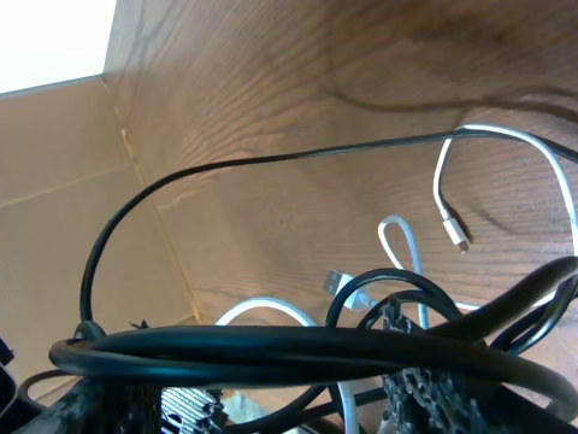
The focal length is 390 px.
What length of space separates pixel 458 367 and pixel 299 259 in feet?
1.282

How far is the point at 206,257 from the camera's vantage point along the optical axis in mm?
725

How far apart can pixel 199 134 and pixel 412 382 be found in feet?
1.726

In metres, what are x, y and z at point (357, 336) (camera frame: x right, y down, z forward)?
(0.012, 0.021, 0.071)

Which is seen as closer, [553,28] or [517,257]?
[553,28]

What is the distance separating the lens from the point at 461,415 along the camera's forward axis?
6.3 centimetres

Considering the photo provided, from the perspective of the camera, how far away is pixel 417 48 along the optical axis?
0.252 metres

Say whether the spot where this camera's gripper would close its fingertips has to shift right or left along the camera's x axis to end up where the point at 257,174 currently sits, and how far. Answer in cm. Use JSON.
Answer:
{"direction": "left", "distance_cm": 3.0}

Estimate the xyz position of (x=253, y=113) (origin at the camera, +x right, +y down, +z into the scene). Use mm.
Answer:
(-40, -113, 426)

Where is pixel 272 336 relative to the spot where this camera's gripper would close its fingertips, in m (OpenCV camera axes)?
(0.006, -0.014, -0.027)

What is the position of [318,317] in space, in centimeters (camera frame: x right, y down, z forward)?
(3.4, 12.1, 47.5)

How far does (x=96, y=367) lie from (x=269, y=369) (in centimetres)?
2.9

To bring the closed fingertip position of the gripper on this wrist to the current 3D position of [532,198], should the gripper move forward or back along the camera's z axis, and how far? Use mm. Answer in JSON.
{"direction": "forward", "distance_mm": 138}

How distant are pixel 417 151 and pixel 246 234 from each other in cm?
31.7

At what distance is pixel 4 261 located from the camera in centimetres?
72.8

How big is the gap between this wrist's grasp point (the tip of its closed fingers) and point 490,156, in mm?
207

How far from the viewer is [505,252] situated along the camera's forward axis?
257 mm

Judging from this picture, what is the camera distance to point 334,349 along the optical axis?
69 millimetres

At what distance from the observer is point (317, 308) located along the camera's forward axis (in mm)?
469

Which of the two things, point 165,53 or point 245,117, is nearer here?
point 245,117

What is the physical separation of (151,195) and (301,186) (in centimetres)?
58.5

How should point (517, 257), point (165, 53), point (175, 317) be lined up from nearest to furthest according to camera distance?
point (517, 257), point (165, 53), point (175, 317)

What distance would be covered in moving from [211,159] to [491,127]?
1.295 ft

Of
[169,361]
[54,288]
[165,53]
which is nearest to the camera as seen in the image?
[169,361]

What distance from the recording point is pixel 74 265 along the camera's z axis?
0.792m

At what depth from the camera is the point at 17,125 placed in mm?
767

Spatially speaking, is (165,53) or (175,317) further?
(175,317)
